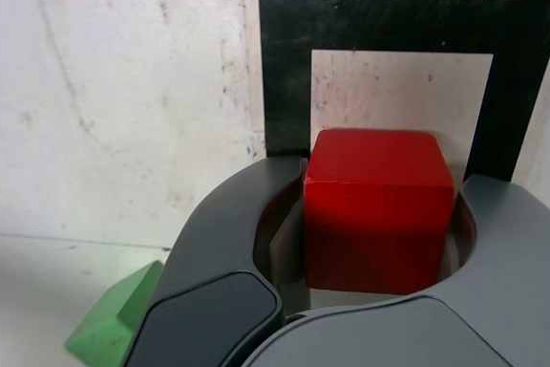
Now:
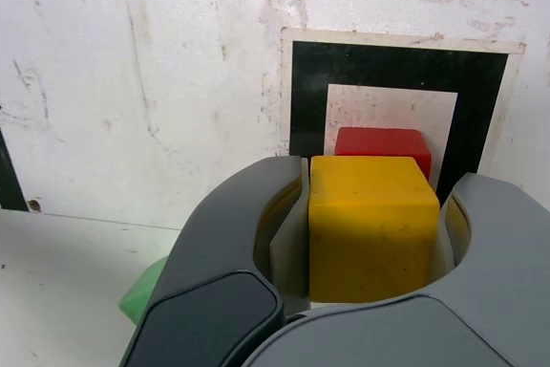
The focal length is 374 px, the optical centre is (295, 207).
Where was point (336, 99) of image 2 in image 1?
[324, 72]
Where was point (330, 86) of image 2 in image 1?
[315, 53]
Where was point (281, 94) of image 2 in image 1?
[248, 67]
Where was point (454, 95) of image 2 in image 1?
[489, 57]
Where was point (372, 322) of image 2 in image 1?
on the gripper
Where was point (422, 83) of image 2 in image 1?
[443, 43]
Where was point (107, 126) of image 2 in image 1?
[27, 121]
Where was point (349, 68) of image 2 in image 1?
[339, 26]
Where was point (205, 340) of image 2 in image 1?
on the gripper
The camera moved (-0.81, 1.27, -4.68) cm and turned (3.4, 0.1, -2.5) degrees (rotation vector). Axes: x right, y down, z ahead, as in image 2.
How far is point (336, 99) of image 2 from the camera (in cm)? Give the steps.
Match in image 1: (324, 72)
Lens distortion: small
Corrected for the turn = (324, 72) rotated by (-3.4, -0.1, 2.5) degrees = (328, 98)
Disparity in x = 328 - 336 = -8 px, too small to triangulate
Estimated depth ~ 18.0 cm
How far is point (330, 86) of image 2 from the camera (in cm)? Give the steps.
Match in image 1: (315, 53)
Lens distortion: small
Corrected for the turn = (315, 53) rotated by (-3.4, -0.1, 2.5) degrees = (320, 79)
Disparity in x = 320 - 330 = -10 px
Pixels from centre = 320 - 295 = 25 px
Depth = (focal length * move right - pixels from centre * move ahead) / disparity = (374 * (-0.81) - 25 * (-4.68)) / (-10) = (-302.94 - (-117)) / (-10) = -185.94 / (-10) = 18.6 cm
